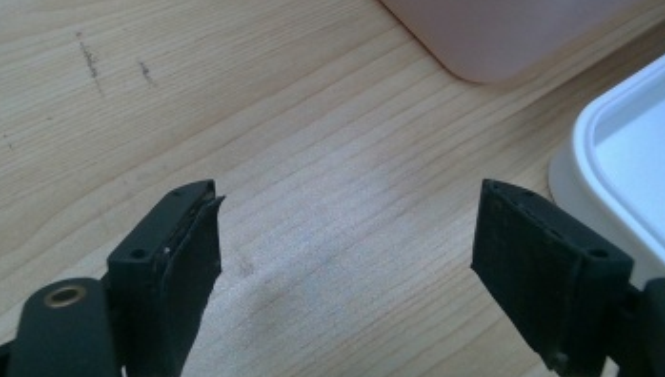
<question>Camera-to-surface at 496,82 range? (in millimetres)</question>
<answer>185 millimetres</answer>
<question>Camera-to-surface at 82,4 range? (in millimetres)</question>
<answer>193 millimetres</answer>
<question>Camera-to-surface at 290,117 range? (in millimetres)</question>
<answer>174 millimetres</answer>
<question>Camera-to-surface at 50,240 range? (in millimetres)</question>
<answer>150 millimetres</answer>
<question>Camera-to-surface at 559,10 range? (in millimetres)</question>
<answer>150 millimetres</answer>
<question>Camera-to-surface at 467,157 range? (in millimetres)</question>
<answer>171 millimetres</answer>
